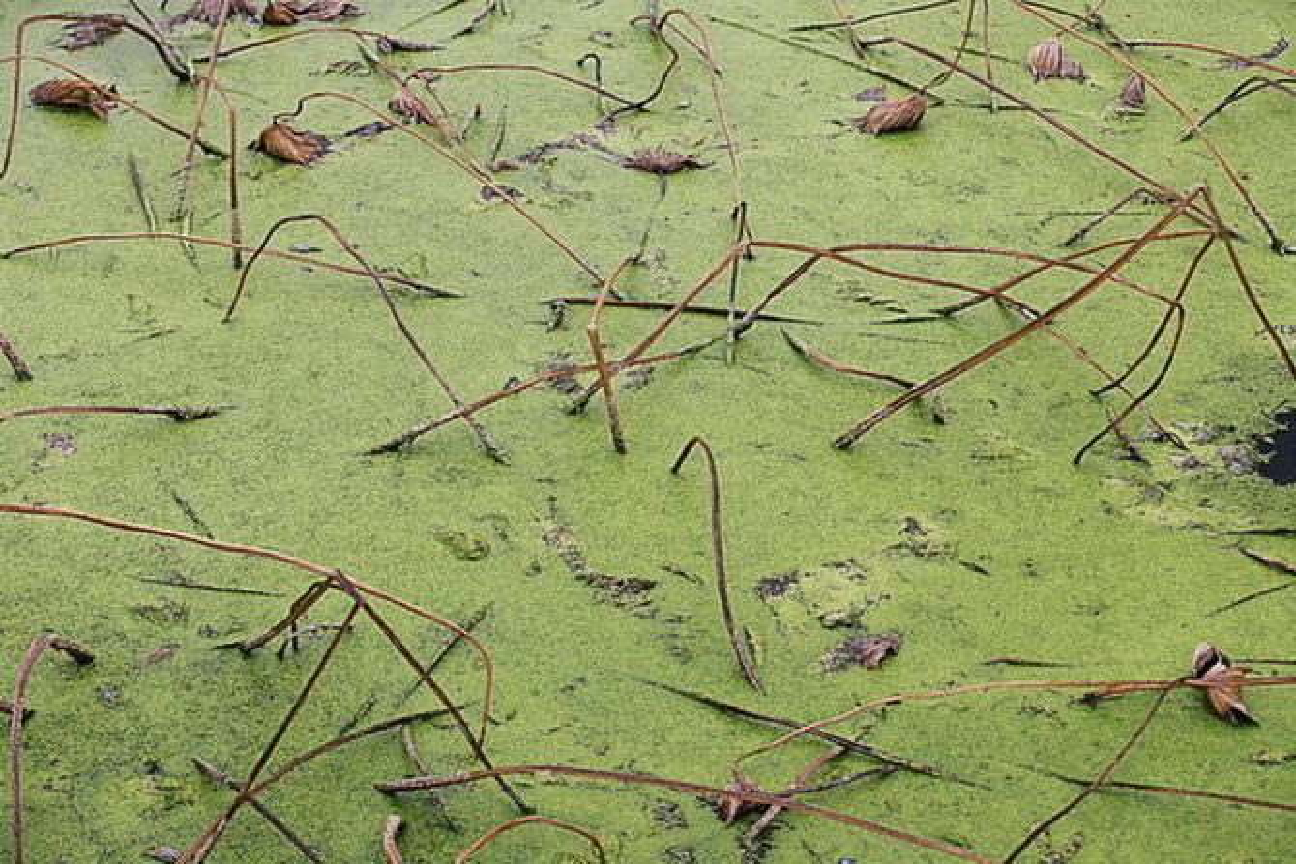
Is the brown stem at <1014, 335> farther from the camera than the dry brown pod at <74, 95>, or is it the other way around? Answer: dry brown pod
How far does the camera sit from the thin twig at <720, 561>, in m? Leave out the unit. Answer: 1.85
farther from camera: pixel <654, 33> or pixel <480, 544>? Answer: pixel <654, 33>
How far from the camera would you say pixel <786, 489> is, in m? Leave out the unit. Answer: 2.05
